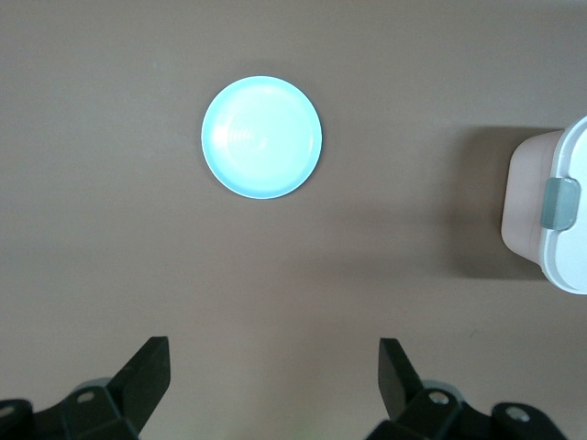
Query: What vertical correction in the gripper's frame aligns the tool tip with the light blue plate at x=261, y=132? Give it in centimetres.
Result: 17.1 cm up
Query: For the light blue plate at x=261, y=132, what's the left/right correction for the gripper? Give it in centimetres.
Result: 4.5 cm to the left
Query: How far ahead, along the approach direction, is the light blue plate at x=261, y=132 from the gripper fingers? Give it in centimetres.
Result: approximately 41.1 cm
